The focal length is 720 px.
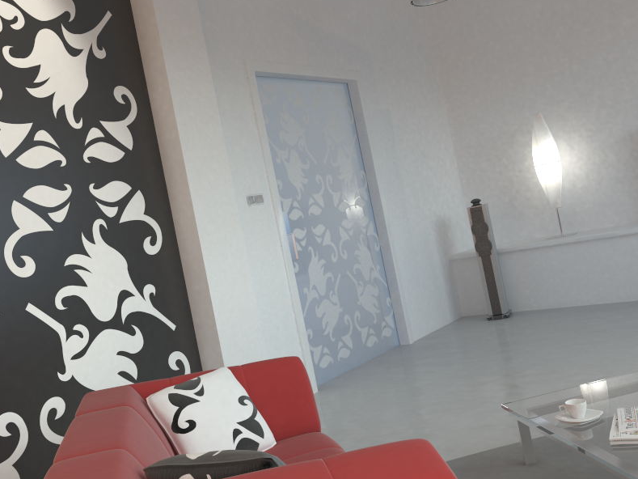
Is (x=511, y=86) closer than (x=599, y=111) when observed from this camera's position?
No

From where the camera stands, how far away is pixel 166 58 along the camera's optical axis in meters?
4.44

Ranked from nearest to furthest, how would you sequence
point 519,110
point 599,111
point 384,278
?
point 384,278 < point 599,111 < point 519,110

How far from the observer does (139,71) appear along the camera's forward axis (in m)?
4.51

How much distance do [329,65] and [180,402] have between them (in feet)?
13.6

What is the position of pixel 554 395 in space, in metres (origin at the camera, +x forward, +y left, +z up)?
(3.17, -1.03, -0.68)

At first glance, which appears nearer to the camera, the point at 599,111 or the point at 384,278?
the point at 384,278

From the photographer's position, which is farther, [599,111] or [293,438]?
[599,111]

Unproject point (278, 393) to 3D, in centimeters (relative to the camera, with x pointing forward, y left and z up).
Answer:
(304, 17, -65)

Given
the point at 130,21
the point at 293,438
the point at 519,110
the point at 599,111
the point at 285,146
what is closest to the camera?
the point at 293,438

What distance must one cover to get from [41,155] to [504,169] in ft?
17.0

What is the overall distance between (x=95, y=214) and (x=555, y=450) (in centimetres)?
272

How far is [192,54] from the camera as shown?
463 cm

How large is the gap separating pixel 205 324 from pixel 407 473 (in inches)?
121

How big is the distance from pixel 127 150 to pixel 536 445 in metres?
2.82

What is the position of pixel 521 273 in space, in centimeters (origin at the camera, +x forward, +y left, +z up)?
(712, -200, -33)

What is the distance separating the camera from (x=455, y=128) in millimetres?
7957

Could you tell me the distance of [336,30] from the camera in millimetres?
6444

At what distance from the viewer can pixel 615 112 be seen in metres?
6.97

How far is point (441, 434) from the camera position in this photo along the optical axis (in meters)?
3.87

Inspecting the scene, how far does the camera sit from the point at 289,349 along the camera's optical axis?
17.3ft

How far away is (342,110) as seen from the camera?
255 inches

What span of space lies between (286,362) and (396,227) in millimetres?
3796
